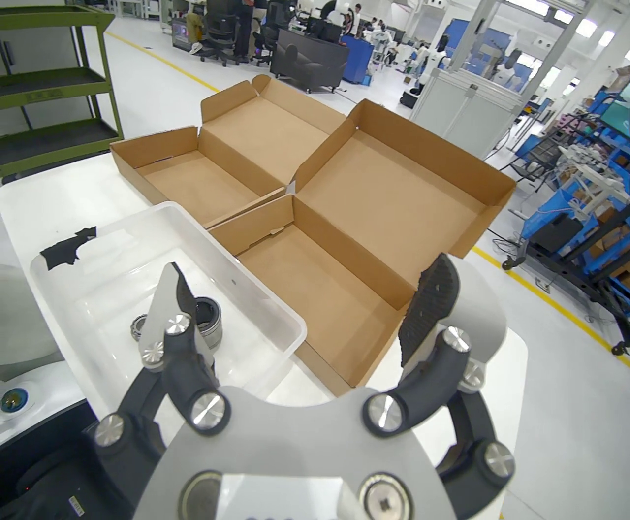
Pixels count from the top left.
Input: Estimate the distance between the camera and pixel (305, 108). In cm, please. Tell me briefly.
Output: 62.1 centimeters or so.
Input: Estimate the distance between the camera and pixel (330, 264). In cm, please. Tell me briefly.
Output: 47.8 centimeters or so.
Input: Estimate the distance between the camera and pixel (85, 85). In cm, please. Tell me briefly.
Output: 105.4 centimeters or so.
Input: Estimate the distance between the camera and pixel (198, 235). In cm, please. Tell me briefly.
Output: 35.8 centimeters or so.
